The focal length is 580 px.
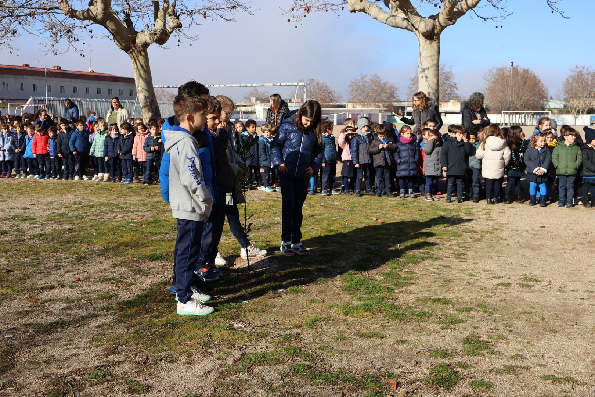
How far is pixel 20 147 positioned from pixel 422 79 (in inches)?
497

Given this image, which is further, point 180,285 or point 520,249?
point 520,249

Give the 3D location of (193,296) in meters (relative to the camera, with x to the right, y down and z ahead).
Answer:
(-1.01, 0.94, 5.59)

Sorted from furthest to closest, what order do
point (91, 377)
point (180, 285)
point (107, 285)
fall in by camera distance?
1. point (107, 285)
2. point (180, 285)
3. point (91, 377)

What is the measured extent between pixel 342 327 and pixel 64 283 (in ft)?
10.6

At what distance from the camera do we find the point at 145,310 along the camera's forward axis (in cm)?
549

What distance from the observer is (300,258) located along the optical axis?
295 inches

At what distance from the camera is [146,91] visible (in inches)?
874

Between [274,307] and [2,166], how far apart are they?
15.9m

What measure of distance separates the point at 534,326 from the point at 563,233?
4.96m

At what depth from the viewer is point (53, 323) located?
5156 mm

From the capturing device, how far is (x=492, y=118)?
70.5 metres

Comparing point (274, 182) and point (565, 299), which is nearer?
point (565, 299)

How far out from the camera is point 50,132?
17.5 meters

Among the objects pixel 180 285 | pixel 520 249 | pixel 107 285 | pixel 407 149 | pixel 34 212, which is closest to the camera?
pixel 180 285

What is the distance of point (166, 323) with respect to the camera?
5.13 m

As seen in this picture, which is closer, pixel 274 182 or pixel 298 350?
pixel 298 350

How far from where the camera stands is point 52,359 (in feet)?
14.4

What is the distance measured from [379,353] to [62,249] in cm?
526

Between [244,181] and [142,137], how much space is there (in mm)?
9818

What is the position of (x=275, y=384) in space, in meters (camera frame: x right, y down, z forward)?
(-0.15, 1.27, 3.97)

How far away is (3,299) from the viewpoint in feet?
19.0

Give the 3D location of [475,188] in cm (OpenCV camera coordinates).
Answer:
(393, -23, 1284)
